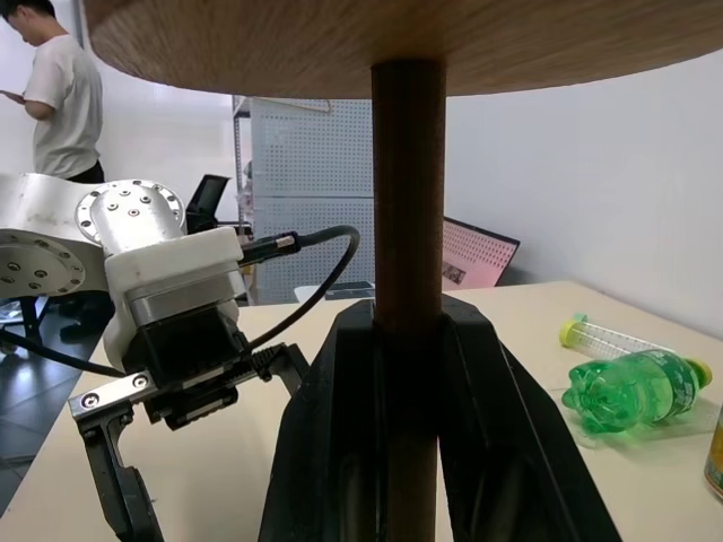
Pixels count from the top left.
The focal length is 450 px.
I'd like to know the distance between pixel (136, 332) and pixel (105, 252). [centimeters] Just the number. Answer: 7.9
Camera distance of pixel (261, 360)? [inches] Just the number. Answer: 8.8
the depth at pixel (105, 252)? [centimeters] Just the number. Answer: 23.7
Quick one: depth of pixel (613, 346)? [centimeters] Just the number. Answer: 53.5
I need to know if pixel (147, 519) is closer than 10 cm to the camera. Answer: nope
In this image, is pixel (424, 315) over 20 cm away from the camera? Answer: nope
